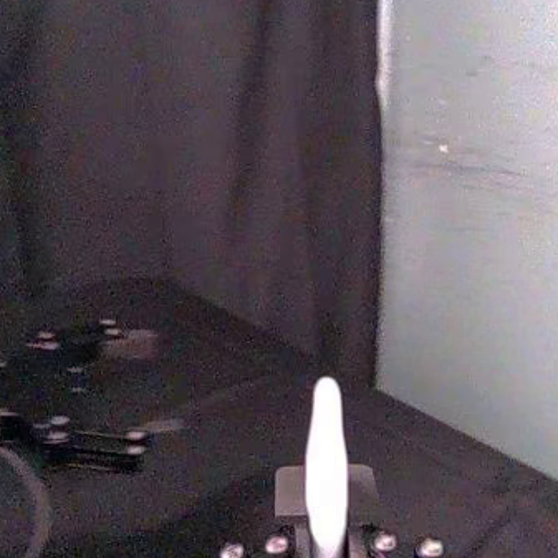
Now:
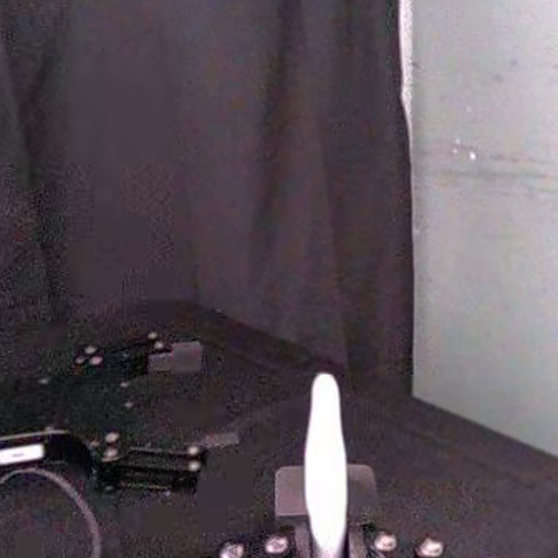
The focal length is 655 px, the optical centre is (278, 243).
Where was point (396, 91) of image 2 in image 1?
[372, 81]
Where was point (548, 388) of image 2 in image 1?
[504, 377]
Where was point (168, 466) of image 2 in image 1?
[113, 449]
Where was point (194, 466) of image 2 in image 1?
[138, 450]
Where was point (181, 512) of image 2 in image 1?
[131, 488]
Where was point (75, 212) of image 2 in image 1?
[48, 188]
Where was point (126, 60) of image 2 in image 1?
[104, 39]
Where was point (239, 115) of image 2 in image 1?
[215, 97]
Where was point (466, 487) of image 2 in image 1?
[403, 475]
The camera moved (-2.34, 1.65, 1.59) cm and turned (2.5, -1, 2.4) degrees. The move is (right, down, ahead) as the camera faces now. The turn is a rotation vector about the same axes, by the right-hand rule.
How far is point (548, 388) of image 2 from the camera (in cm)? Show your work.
In image 1: (504, 377)
Lens distortion: small
Without the rotation = (504, 377) rotated by (-2.5, 1, -2.4) degrees = (525, 398)
Disparity in x = 525 - 548 = -23 px
Pixels from centre = 525 - 278 = 247 px
Depth = (focal length · move right - pixels from centre · move ahead) / disparity = (655 · (-2.34) - 247 · 1.59) / (-23) = (-1532.7 - 392.73) / (-23) = -1925.43 / (-23) = 83.7 cm
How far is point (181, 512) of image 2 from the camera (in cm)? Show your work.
In image 1: (131, 488)
Lens distortion: small
Without the rotation = (131, 488) rotated by (-2.5, 1, -2.4) degrees = (152, 526)
Disparity in x = 152 - 181 = -29 px
Pixels from centre = 152 - 278 = -126 px
Depth = (focal length · move right - pixels from centre · move ahead) / disparity = (655 · (-2.34) - (-126) · 1.59) / (-29) = (-1532.7 - (-200.34)) / (-29) = -1332.36 / (-29) = 45.9 cm
